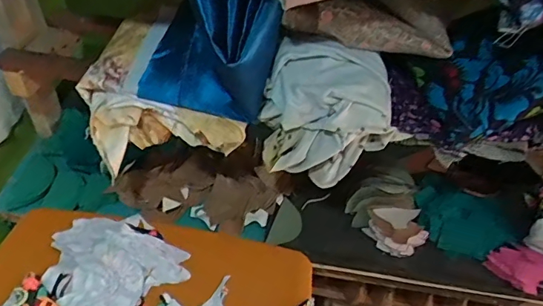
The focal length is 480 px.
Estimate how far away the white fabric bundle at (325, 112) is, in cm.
71.4
